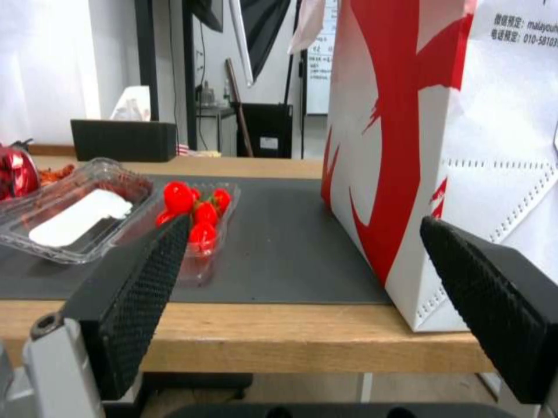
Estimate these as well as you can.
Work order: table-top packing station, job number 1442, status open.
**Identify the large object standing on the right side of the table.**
It is a white paper bag with a bold red design.

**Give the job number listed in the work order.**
Job number 1442

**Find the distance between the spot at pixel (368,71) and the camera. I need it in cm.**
26.4

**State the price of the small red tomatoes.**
The photo doesn't show what the tomatoes cost, so I can't tell.

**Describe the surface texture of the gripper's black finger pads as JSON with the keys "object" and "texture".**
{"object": "gripper finger pads", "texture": "finely bumpy"}

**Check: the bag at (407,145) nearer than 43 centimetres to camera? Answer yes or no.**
yes

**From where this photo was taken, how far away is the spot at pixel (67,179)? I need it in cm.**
34.2

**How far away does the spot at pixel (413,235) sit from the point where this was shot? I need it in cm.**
19.2

